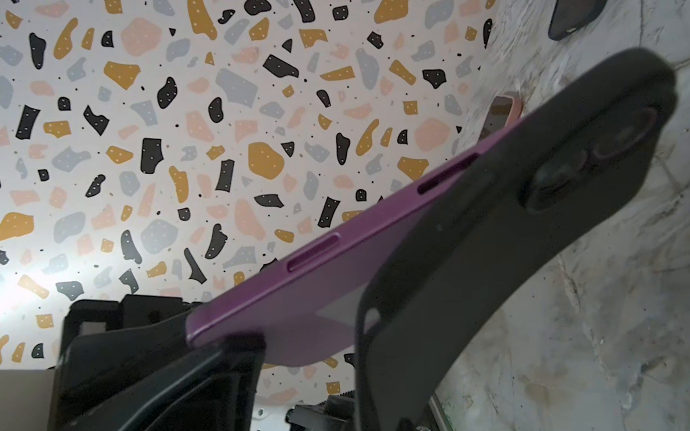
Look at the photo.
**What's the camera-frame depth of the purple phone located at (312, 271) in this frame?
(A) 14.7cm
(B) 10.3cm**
(B)

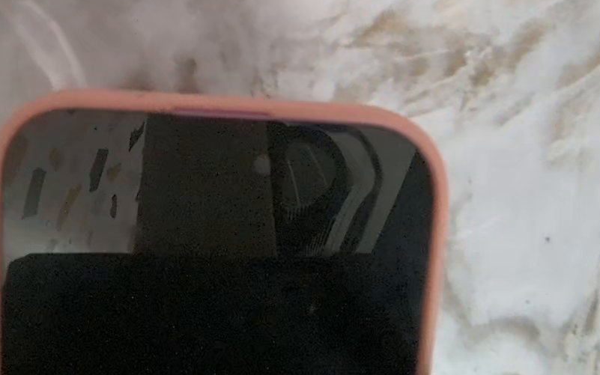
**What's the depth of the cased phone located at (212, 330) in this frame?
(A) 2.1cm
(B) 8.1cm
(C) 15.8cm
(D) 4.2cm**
(B)

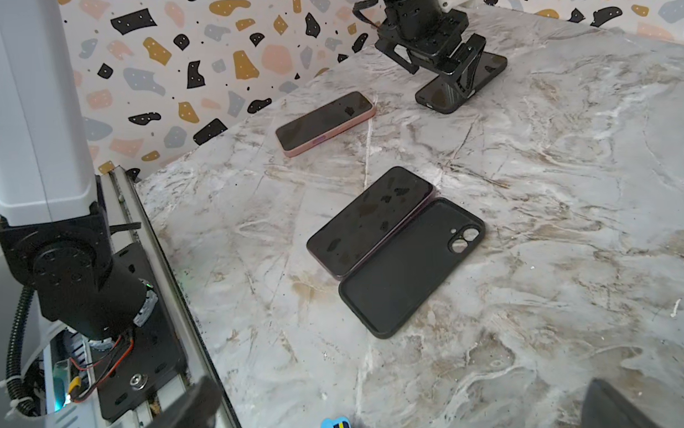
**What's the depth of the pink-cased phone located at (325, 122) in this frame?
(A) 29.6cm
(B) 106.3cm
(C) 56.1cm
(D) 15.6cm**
(C)

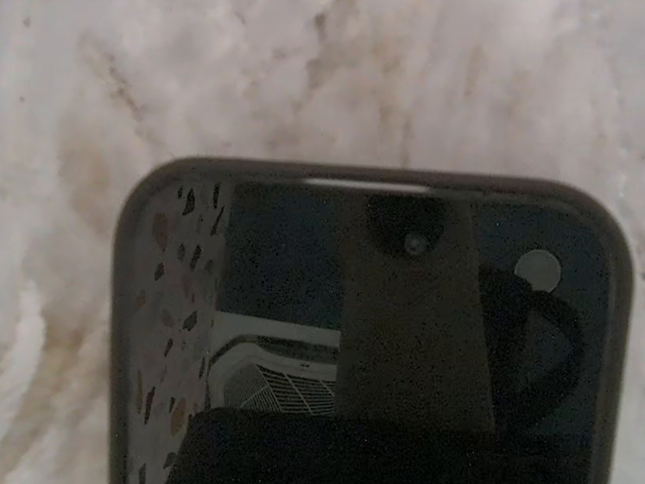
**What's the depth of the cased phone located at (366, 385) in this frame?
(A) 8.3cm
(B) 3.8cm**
(A)

